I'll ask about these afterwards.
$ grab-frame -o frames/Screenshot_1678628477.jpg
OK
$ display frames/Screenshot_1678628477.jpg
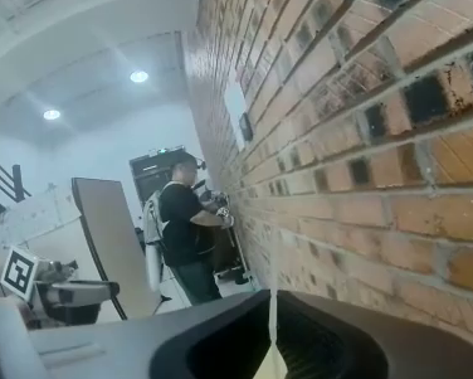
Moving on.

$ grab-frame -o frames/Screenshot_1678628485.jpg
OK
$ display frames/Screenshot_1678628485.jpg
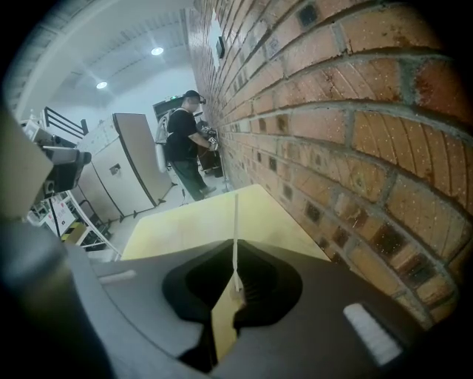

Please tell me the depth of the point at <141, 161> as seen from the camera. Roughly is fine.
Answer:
1.67 metres
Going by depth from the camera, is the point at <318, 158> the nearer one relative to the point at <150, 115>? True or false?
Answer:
True
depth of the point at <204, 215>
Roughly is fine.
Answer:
0.40 metres
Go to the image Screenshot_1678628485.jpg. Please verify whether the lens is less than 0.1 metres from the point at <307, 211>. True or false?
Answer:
False
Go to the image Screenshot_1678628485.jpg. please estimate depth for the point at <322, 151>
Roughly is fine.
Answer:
0.16 metres
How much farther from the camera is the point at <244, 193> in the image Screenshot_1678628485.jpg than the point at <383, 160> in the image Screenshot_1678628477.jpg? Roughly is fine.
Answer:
0.28 metres
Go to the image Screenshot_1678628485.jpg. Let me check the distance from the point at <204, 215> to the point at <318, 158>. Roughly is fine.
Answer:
0.39 metres
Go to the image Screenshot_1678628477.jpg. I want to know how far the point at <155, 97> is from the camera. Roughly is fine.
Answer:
5.52 metres
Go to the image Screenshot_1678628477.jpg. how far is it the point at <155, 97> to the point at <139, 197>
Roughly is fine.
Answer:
3.04 metres
